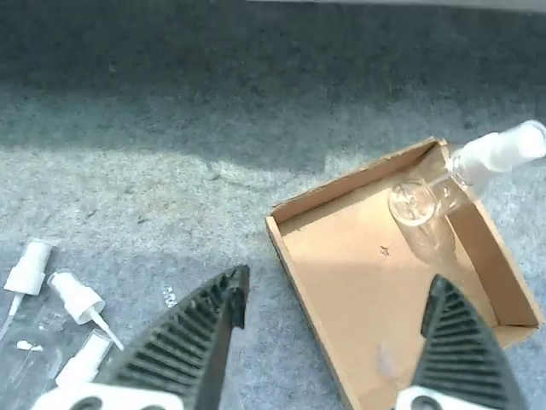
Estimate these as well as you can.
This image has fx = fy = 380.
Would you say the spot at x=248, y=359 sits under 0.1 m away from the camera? nope
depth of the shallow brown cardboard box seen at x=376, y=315 0.308 m, roughly.
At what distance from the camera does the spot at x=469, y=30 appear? Approximately 0.373 m.
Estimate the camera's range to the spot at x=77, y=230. The camera is 0.311 m from the spot at x=77, y=230.
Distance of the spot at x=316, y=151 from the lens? Depth: 0.339 m.
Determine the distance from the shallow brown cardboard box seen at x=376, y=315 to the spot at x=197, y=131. I'd say 0.215 m.
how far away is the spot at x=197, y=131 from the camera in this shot Its depth is about 0.337 m.
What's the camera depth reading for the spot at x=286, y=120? Around 0.344 m.
